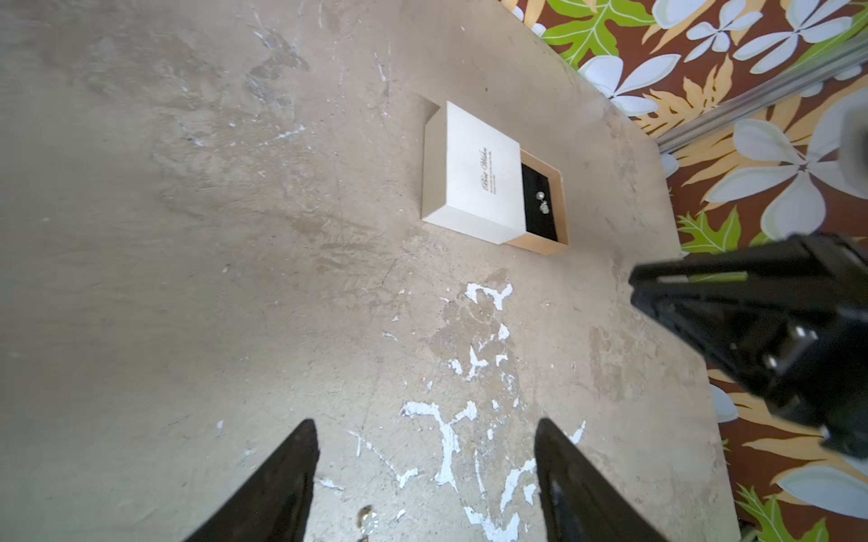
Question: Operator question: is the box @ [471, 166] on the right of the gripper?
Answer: yep

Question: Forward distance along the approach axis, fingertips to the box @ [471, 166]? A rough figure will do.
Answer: 20 cm.

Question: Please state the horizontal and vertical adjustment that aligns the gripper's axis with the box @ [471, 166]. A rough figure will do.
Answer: 3 cm right; 4 cm up.

